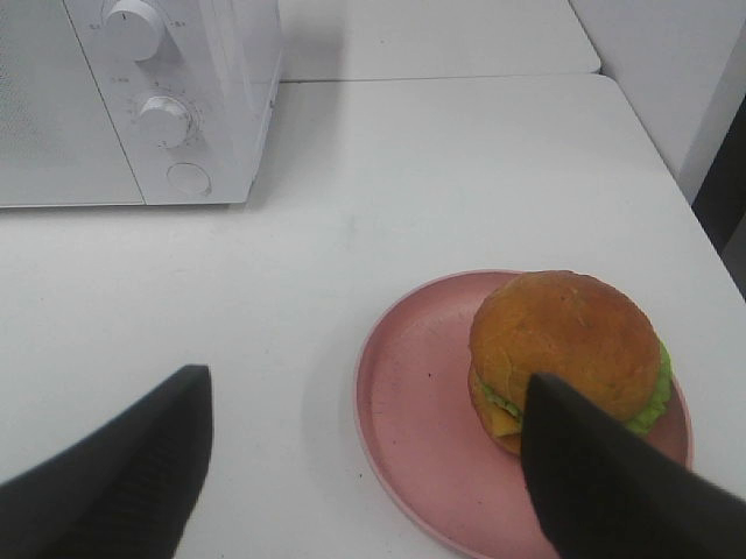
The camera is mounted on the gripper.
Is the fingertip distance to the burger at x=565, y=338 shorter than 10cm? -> nope
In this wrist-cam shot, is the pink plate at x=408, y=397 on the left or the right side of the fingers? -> right
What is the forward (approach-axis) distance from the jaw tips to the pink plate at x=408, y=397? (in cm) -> 23.2
